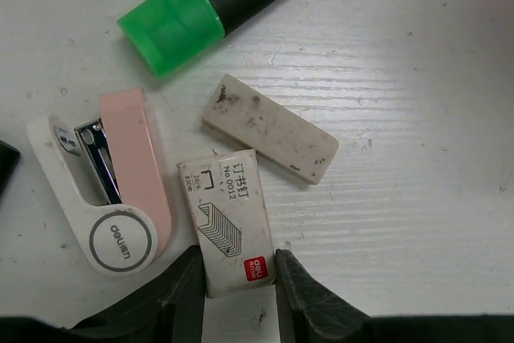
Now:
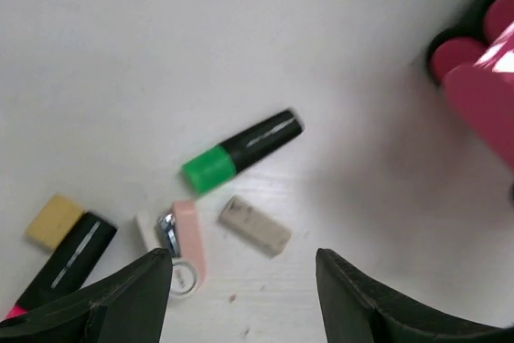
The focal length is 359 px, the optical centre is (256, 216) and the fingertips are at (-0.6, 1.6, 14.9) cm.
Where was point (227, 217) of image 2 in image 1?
[213, 118]
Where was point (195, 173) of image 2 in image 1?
[144, 37]
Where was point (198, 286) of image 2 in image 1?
[158, 254]
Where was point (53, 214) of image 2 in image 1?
out of view
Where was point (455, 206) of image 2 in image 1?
out of view
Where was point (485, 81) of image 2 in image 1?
out of view
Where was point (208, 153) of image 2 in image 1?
out of view
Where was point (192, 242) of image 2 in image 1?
[141, 172]
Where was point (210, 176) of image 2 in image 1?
[175, 42]
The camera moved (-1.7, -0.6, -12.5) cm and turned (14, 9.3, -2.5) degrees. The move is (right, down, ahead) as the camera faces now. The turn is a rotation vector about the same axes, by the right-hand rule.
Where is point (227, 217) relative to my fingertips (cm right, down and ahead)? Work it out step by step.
In image 1: (213, 118)
Lens distortion: small
Corrected for the turn = (213, 118) rotated by (-14, -9.3, 2.5) degrees = (157, 204)
Parallax in x = 157 − 227 = -70 px
Pixels from centre = 157 − 256 = -99 px
Depth = (focal length × move right − pixels from centre × move ahead) / parallax = (359 × (-1.7) − (-99) × (-12.5)) / (-70) = (-610.3 − 1237.5) / (-70) = -1847.8 / (-70) = 26.4 cm
Right of the camera = (x − centre x) × depth / focal length = (227 − 256) × 26.4 / 359 = -2.1 cm
Down from the camera = (y − centre y) × depth / focal length = (217 − 216) × 26.4 / 359 = 0.1 cm
Offset = (right, down, depth) − fingertips = (-2.1, 0.1, 26.4) − (-0.6, 1.6, 14.9) = (-1.5, -1.5, 11.5) cm
Would the fingertips close on that exact spot? no
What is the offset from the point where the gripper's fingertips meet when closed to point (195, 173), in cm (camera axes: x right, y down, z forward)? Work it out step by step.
In image 1: (144, 37)
Lens distortion: small
Corrected for the turn = (144, 37) rotated by (-14, -9.3, 2.5) degrees = (95, 123)
Parallax in x = 95 − 195 = -100 px
Pixels from centre = 95 − 256 = -161 px
Depth = (focal length × move right − pixels from centre × move ahead) / parallax = (359 × (-1.7) − (-161) × (-12.5)) / (-100) = (-610.3 − 2012.5) / (-100) = -2622.8 / (-100) = 26.2 cm
Right of the camera = (x − centre x) × depth / focal length = (195 − 256) × 26.2 / 359 = -4.5 cm
Down from the camera = (y − centre y) × depth / focal length = (173 − 216) × 26.2 / 359 = -3.1 cm
Offset = (right, down, depth) − fingertips = (-4.5, -3.1, 26.2) − (-0.6, 1.6, 14.9) = (-3.9, -4.7, 11.3) cm
Would the fingertips close on that exact spot? no
